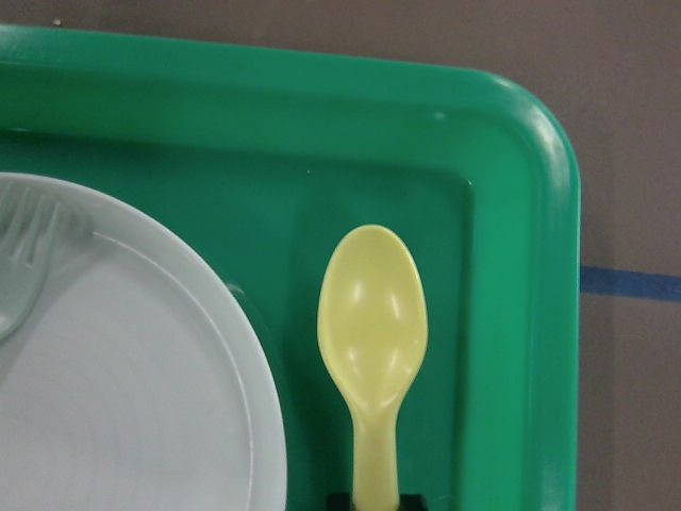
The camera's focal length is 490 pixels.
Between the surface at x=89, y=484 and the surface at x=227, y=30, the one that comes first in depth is the surface at x=89, y=484.
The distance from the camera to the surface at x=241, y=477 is 163mm.
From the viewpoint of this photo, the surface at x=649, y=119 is 195mm away.
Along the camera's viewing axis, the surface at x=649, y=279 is 185mm out.
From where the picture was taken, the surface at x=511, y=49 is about 196mm away.
